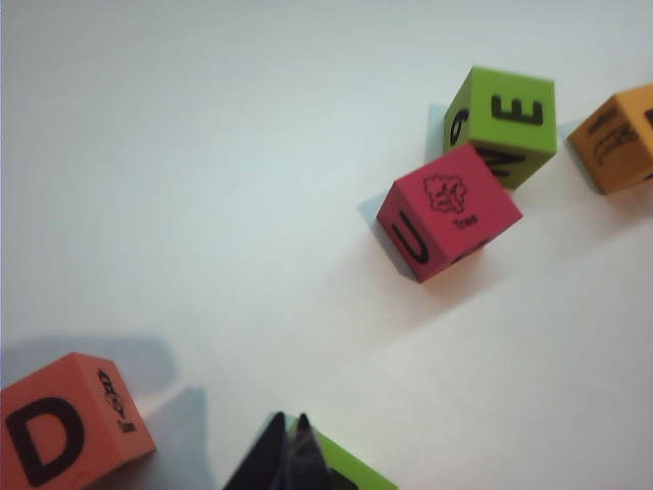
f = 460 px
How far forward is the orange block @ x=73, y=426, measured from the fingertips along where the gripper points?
0.063 m.
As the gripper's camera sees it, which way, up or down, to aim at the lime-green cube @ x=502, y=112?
Up.
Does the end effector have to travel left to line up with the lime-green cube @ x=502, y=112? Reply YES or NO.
NO.
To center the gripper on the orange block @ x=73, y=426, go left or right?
Left.
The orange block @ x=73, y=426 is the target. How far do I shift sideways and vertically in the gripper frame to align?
0.096 m left and 0.075 m down.
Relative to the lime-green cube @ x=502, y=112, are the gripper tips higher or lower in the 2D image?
Lower.
